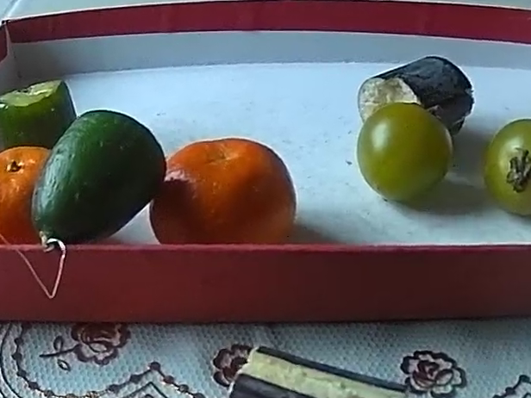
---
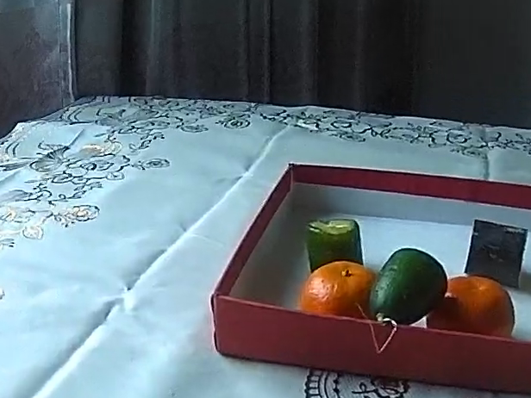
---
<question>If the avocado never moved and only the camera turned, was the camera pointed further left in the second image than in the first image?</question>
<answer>yes</answer>
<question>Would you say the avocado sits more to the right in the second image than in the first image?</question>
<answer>yes</answer>
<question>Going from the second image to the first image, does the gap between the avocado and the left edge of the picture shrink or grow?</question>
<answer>shrink</answer>
